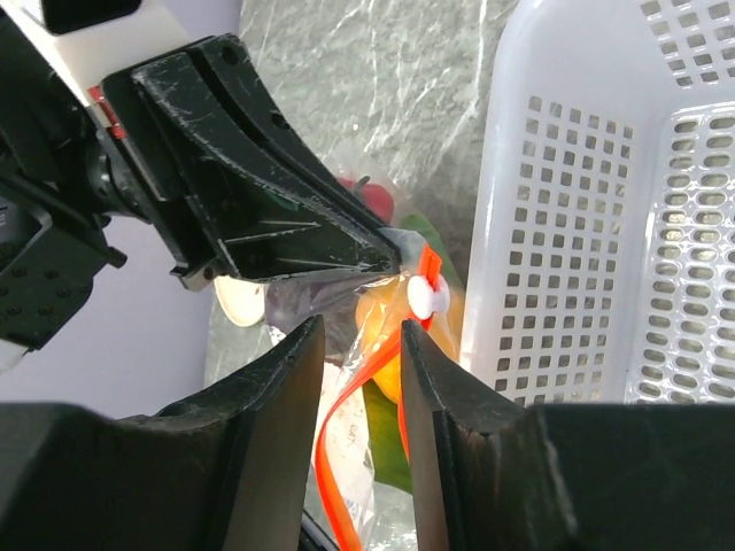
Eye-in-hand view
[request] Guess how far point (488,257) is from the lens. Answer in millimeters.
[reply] 211
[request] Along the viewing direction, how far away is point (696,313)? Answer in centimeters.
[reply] 23.1
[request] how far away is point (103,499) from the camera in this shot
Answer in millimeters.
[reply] 39
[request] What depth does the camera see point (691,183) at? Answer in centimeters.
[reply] 23.4
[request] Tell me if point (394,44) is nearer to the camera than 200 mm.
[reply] No.
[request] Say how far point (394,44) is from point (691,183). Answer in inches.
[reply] 11.3
